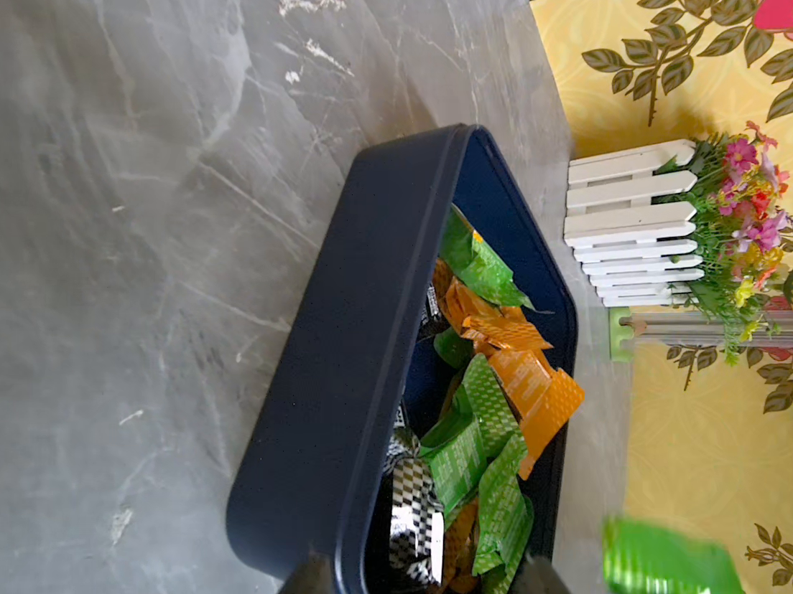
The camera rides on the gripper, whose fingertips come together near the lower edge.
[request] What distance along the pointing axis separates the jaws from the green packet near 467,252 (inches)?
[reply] The green packet near 467,252 is 6.8 inches ahead.
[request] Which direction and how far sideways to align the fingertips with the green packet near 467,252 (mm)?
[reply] It comes to 27 millimeters right.
